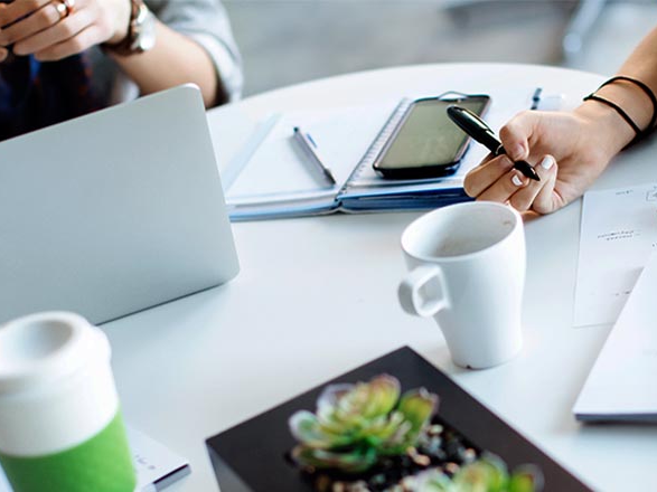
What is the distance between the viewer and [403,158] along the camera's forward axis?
3.60 feet

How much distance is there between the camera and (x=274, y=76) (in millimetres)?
3523

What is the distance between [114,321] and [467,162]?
0.40 m

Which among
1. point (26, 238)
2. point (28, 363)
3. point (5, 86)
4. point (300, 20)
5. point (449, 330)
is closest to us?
point (28, 363)

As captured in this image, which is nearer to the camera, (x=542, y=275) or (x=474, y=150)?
(x=542, y=275)

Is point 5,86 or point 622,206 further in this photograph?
point 5,86

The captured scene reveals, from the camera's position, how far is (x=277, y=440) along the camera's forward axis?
64cm

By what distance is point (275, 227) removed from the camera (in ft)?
3.62

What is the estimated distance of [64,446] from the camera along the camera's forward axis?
2.14ft

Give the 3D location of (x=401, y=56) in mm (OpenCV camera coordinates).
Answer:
(248, -645, 3426)

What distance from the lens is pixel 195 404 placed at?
32.9 inches

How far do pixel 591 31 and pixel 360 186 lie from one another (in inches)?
92.0

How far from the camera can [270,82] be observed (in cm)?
349

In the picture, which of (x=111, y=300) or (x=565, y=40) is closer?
(x=111, y=300)

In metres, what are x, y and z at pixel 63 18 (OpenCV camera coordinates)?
(-0.30, -0.26, 1.21)

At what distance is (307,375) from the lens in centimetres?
84

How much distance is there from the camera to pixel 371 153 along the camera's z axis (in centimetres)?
116

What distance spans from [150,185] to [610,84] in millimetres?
541

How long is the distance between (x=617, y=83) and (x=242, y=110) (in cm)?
55

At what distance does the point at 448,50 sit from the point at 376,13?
0.66 m

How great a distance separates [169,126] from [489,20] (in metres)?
2.80

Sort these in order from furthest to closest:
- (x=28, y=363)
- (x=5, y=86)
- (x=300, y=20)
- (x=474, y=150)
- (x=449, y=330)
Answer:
(x=300, y=20) > (x=5, y=86) > (x=474, y=150) > (x=449, y=330) > (x=28, y=363)

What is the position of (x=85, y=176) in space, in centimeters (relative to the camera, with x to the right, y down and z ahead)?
(-21, -6, 91)
